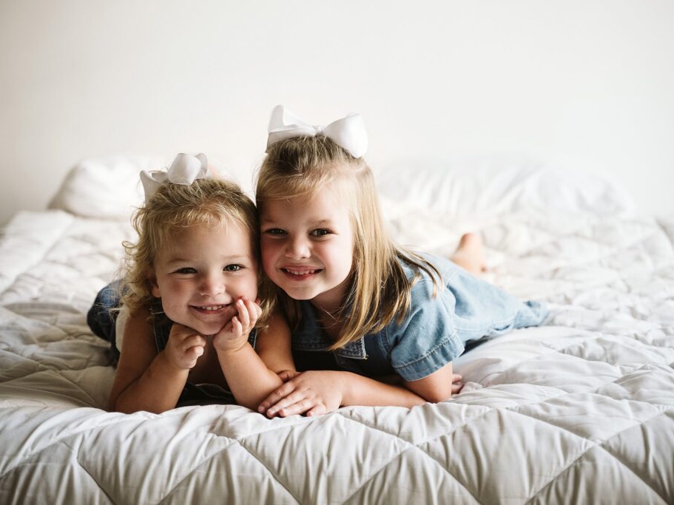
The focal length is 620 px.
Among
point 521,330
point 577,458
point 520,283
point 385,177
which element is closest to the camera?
point 577,458

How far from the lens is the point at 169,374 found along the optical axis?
0.97 metres

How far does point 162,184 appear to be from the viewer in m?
1.04

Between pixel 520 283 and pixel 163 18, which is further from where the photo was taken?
pixel 163 18

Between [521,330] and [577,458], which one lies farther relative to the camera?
[521,330]

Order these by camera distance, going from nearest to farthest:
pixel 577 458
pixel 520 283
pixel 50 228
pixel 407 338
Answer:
1. pixel 577 458
2. pixel 407 338
3. pixel 520 283
4. pixel 50 228

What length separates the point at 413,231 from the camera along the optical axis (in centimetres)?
190

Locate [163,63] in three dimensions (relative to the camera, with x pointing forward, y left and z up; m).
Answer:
(2.61, 0.73, 0.80)

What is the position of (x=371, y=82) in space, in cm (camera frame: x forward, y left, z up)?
(262, -15, 72)

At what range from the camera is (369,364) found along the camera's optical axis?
1109 millimetres

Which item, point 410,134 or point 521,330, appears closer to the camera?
point 521,330

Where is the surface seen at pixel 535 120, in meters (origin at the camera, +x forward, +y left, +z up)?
(2.67, -0.84, 0.56)

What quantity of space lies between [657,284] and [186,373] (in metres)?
1.16

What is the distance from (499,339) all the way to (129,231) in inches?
49.3

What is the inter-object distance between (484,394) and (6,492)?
67 cm

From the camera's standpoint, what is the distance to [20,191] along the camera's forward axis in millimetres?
2738

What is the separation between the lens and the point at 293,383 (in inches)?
38.3

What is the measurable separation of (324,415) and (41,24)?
2.37 meters

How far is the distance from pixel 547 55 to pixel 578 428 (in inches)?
84.0

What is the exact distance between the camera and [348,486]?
30.1 inches

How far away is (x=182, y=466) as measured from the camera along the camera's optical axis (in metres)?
0.78

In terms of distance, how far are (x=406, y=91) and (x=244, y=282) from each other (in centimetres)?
186

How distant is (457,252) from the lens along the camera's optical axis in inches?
66.6
